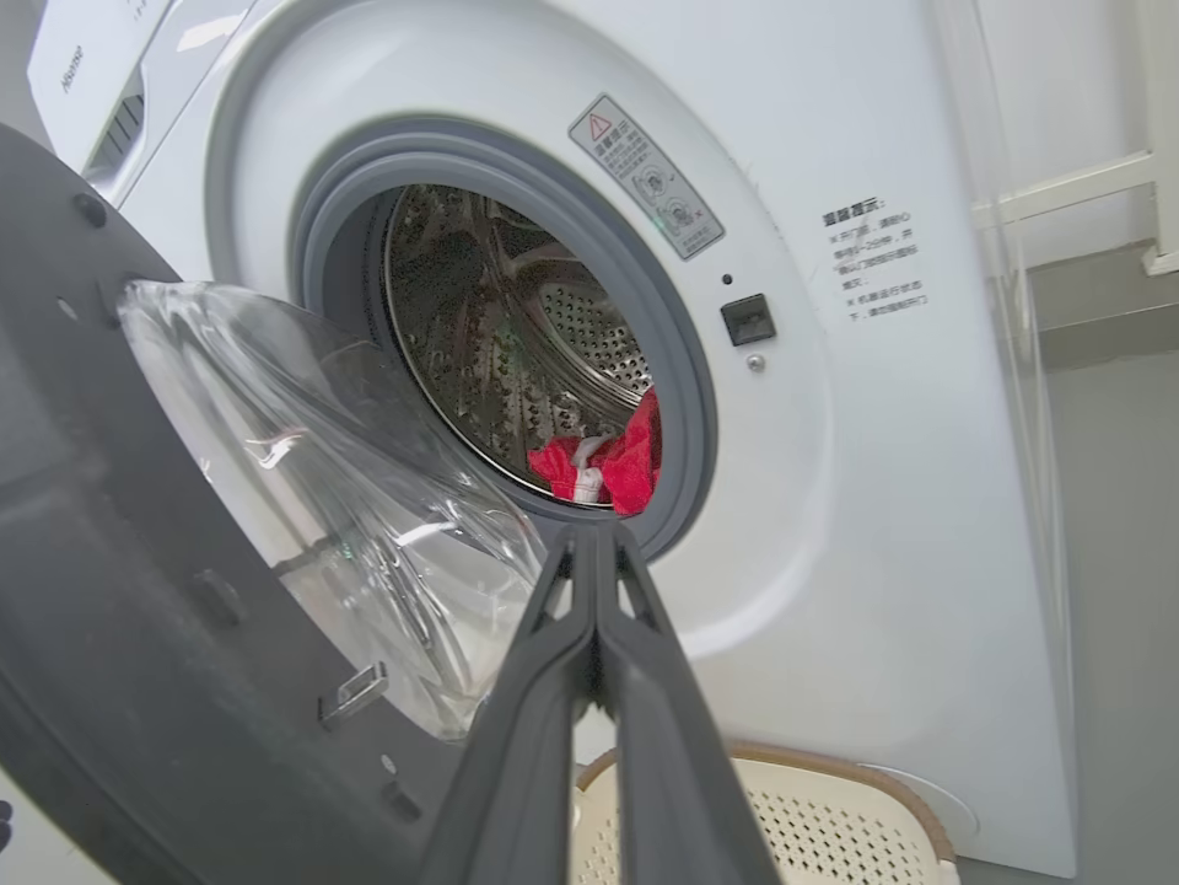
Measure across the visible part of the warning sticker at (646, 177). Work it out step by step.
Actual span ~ 8.2 cm
Endpoints: (586, 111), (709, 246)
Span in the image = sqrt((709 - 586)**2 + (246 - 111)**2) = 183 px
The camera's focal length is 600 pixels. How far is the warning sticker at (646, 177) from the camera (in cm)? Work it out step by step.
Distance = focal length * actual span / span in the image = 600 * 8.2 / 183 = 26.9 cm
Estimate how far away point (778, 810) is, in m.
0.467
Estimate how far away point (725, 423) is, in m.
0.332
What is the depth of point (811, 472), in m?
0.318
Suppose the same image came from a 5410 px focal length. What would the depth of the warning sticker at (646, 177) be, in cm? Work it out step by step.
Distance = focal length * actual span / span in the image = 5410 * 8.2 / 183 = 242.4 cm
